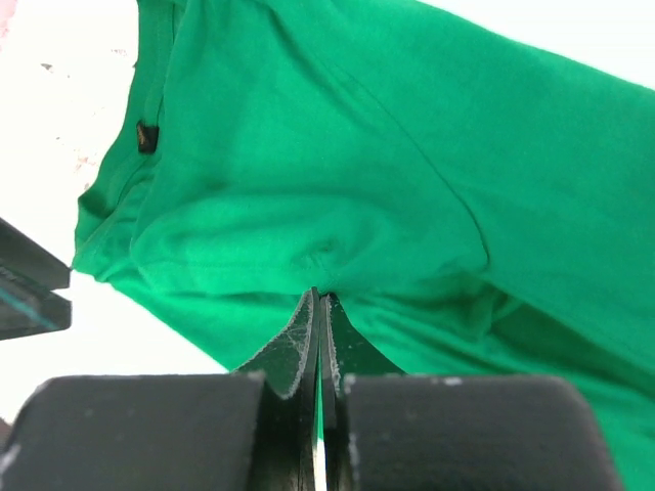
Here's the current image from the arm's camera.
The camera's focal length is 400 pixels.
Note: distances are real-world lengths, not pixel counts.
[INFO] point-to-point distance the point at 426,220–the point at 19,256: 19.3 centimeters
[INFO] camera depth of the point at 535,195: 16.8 centimeters
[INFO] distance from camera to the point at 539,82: 16.6 centimeters
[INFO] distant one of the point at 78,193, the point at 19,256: the point at 78,193
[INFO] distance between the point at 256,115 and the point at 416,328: 13.4 centimeters
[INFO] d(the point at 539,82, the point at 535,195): 4.8 centimeters
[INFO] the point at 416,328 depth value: 18.8 centimeters
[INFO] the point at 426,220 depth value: 18.3 centimeters
